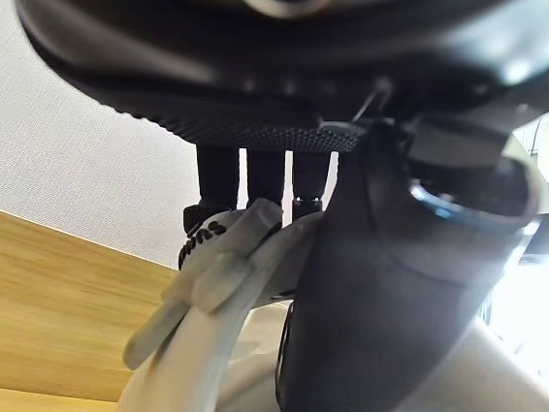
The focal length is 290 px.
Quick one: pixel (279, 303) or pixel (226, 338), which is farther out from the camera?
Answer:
Pixel (279, 303).
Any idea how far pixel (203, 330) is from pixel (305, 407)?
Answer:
2.9 cm.
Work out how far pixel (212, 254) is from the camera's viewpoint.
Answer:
7.8 cm.
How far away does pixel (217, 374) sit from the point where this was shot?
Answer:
6.2 cm.
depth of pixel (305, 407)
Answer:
6.4 cm.
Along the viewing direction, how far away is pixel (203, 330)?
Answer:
6.6 cm.
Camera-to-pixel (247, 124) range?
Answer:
6.1 cm.
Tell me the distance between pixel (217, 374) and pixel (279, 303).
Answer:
2.8 cm.
